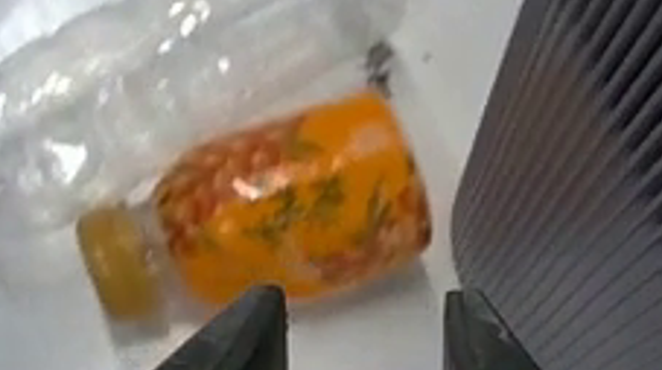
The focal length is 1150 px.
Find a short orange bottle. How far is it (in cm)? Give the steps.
Pixel: (304, 202)
Edge pixels: (90, 277), (414, 169)
Apparent size = √((414 − 90)² + (277 − 169)²) = 342 px
Physical size ≈ 11.5 cm
Depth = focal length × physical size / apparent size = 1150 × 11.5 / 342 = 38.7 cm
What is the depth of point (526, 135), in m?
0.318
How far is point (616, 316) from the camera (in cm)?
28.3
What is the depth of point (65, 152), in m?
0.397
